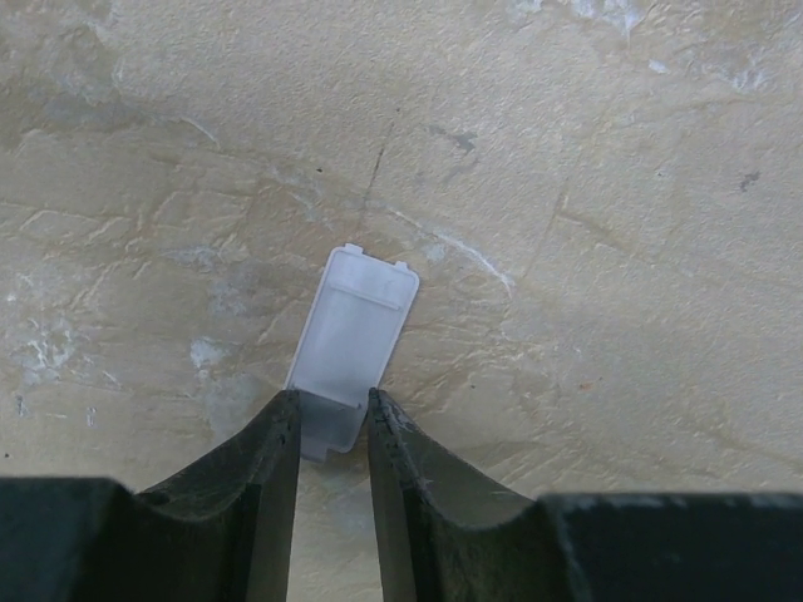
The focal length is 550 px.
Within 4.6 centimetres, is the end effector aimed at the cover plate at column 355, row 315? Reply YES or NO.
YES
